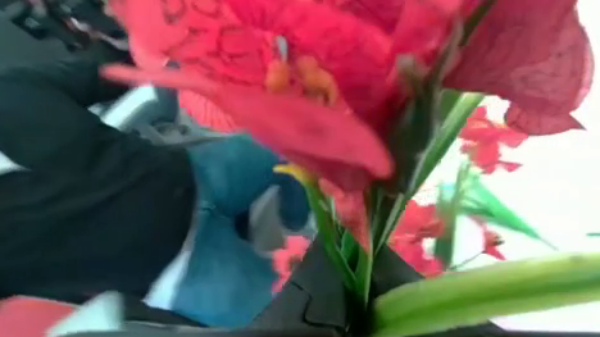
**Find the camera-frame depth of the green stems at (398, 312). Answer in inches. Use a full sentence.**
The green stems at (398, 312) appears at a camera distance of 2.5 inches.

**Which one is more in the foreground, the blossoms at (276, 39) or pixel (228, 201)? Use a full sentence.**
Of pixel (228, 201) and the blossoms at (276, 39), the one nearer the lens is the blossoms at (276, 39).

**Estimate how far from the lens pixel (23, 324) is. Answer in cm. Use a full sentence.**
Relative to the camera, pixel (23, 324) sits at a depth of 110.4 centimetres.

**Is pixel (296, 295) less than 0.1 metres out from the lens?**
Yes

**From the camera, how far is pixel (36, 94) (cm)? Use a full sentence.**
The estimated depth of pixel (36, 94) from the camera is 80.6 centimetres.

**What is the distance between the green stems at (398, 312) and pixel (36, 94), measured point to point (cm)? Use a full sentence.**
The distance separating the green stems at (398, 312) and pixel (36, 94) is roughly 92.5 centimetres.

